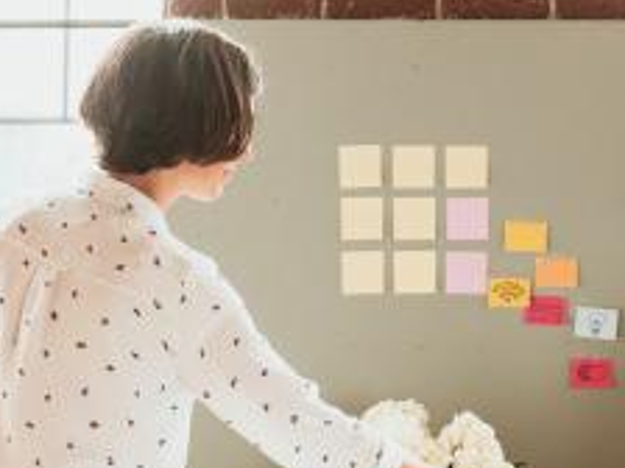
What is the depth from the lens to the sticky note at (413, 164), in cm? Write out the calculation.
Edge pixels: (391, 167), (436, 167)
Actual size across the line of sight ≈ 9.8 cm
Size in the image = 436 − 391 = 45 px
Focal length ≈ 1620 px
Distance = focal length × actual size ÷ size in the image = 1620 × 9.8 ÷ 45 = 352.8 cm
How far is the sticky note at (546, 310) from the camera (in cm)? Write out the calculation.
Edge pixels: (524, 311), (569, 311)
Actual size across the line of sight ≈ 9.8 cm
Size in the image = 569 − 524 = 45 px
Distance = focal length × actual size ÷ size in the image = 1620 × 9.8 ÷ 45 = 352.8 cm
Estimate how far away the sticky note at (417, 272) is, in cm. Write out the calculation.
Edge pixels: (414, 249), (414, 295)
Actual size across the line of sight ≈ 9.9 cm
Size in the image = 295 − 249 = 46 px
Distance = focal length × actual size ÷ size in the image = 1620 × 9.9 ÷ 46 = 348.7 cm
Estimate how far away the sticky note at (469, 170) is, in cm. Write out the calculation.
Edge pixels: (444, 167), (489, 167)
Actual size across the line of sight ≈ 9.8 cm
Size in the image = 489 − 444 = 45 px
Distance = focal length × actual size ÷ size in the image = 1620 × 9.8 ÷ 45 = 352.8 cm
